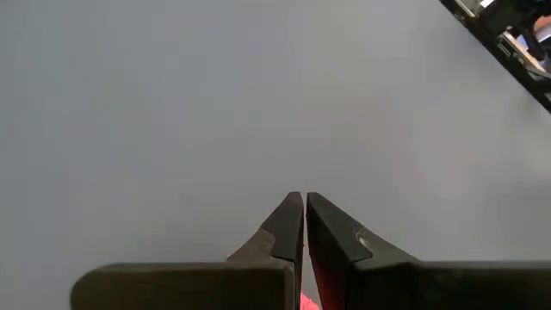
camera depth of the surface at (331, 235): 7.1 centimetres
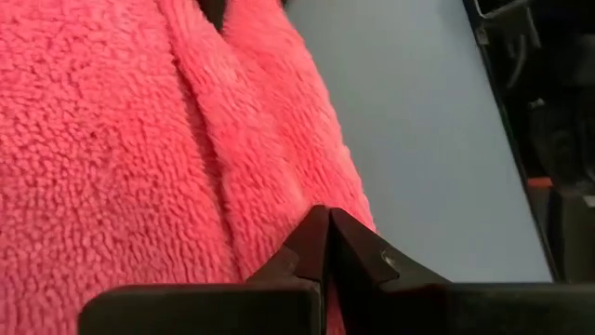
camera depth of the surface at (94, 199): 9.6 centimetres
